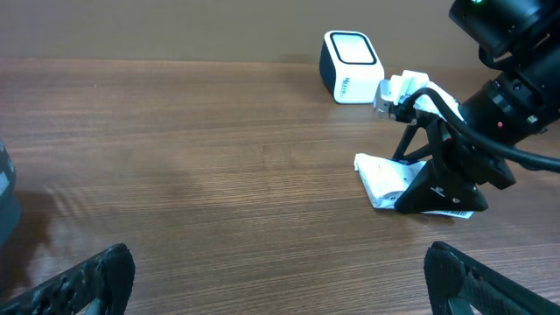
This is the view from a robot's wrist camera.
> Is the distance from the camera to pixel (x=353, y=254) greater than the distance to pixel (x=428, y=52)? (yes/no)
No.
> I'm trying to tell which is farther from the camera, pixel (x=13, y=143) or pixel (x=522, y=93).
Pixel (x=13, y=143).
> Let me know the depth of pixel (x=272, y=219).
29.2 cm.
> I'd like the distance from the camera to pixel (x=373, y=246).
27.8 cm.
